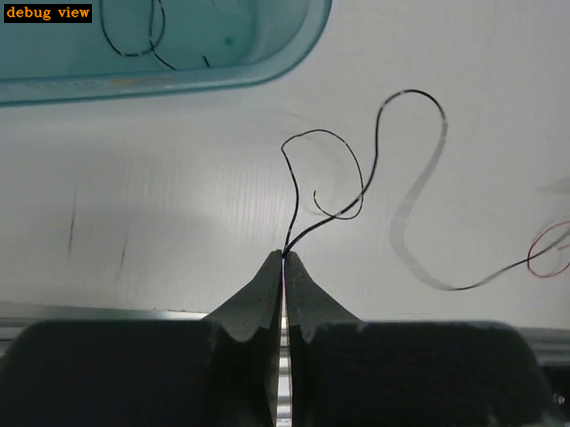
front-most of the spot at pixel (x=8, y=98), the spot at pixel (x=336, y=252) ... The spot at pixel (x=8, y=98)
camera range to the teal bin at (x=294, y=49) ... 23.9 cm
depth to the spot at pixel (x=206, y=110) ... 30.3 cm
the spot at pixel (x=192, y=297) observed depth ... 31.2 cm
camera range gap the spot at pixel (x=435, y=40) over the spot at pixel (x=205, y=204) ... 5.4 cm
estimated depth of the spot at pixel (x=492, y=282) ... 40.8 cm
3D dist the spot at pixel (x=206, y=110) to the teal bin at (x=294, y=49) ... 10.1 cm
